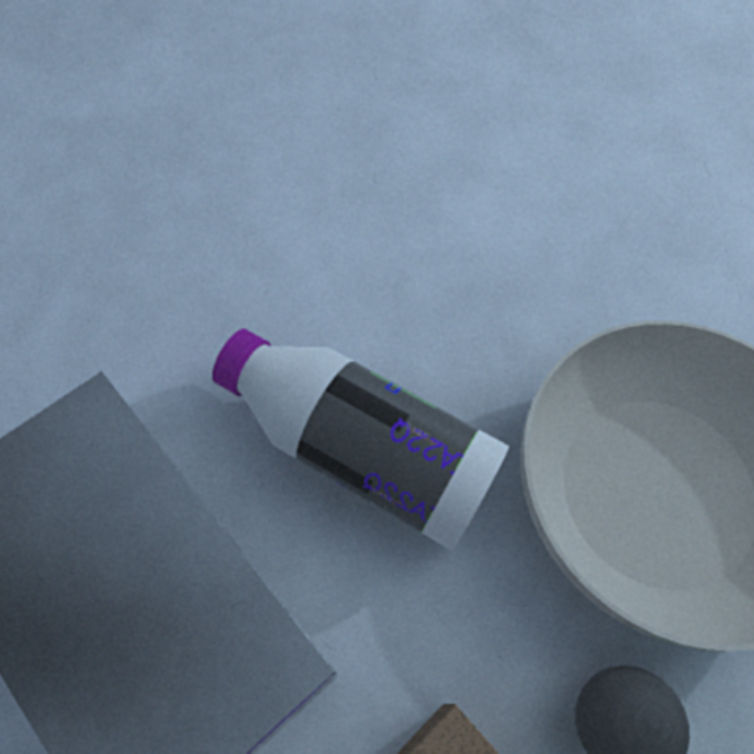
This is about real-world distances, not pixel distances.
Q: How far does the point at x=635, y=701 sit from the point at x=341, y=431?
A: 15.4 cm
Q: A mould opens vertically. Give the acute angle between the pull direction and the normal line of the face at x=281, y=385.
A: 32°
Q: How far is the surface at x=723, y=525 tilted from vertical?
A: 90°
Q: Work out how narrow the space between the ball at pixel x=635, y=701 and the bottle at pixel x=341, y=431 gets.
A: 7.5 cm
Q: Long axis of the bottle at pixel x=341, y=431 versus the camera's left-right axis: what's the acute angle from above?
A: 30°
